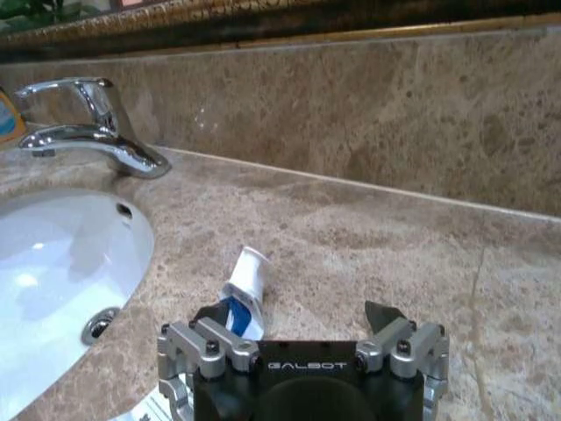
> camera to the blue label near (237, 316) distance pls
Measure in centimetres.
21.7cm
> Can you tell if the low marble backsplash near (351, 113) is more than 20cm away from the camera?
yes
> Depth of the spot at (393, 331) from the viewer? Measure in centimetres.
14.9cm
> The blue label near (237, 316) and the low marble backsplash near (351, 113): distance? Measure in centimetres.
21.5cm
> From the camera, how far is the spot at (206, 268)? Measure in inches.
11.2in
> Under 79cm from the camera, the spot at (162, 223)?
yes
